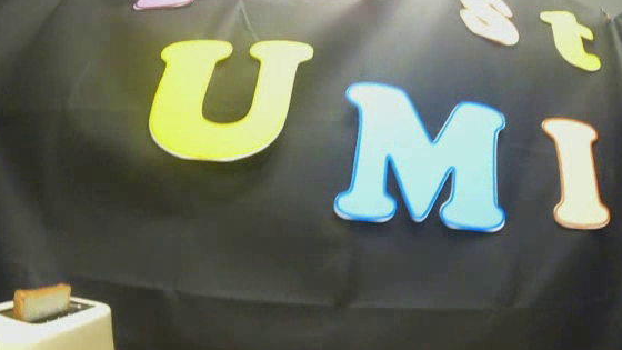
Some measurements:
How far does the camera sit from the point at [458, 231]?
23.5 inches
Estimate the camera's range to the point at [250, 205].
23.5 inches
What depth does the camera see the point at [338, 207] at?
23.5 inches
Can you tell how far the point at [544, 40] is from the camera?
31.3 inches
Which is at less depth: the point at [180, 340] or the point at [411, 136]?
the point at [180, 340]
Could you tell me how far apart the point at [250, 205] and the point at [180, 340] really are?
11.4 inches
